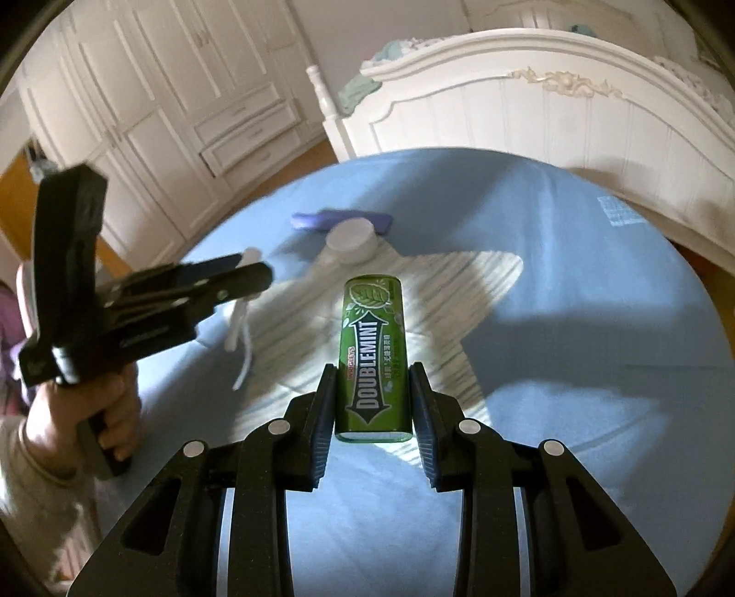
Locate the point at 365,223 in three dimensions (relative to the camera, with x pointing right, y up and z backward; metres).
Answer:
(-0.002, 0.064, -0.215)

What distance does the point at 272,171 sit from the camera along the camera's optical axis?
81.59 inches

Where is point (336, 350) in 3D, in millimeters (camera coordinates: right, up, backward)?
(-19, -27, -168)

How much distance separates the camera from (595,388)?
0.344ft

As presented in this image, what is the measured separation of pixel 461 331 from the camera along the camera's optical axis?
152 mm

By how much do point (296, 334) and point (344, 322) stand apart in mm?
71

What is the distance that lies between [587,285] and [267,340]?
21.6cm

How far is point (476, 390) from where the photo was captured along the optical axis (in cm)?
13.0

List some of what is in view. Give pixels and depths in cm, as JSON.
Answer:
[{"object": "green Doublemint gum box", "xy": [373, 362], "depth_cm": 11.2}, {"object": "blue tablecloth", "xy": [573, 321], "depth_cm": 12.9}]

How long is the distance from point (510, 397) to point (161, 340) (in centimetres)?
16.4

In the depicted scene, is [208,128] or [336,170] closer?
[336,170]

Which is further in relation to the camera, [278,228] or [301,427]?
[278,228]

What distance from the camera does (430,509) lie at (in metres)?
0.102

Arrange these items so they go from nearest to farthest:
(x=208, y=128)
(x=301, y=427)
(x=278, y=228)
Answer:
(x=301, y=427), (x=278, y=228), (x=208, y=128)

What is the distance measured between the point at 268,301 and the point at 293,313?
3.2 cm

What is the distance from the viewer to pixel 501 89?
0.576 meters

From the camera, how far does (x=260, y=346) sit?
0.191 metres

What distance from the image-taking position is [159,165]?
4.407ft
